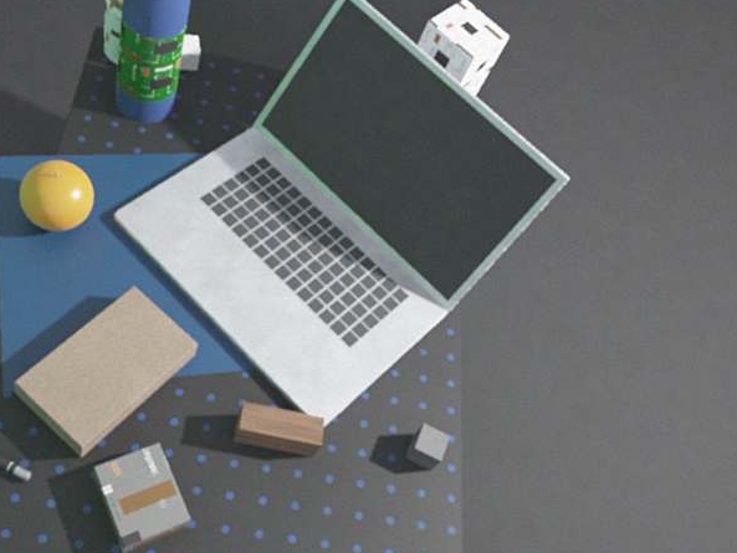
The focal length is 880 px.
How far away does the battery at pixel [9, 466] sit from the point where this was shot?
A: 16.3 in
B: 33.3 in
B
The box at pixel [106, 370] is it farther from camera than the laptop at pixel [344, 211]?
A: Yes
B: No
B
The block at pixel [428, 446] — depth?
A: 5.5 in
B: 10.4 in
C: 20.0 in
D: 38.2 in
D
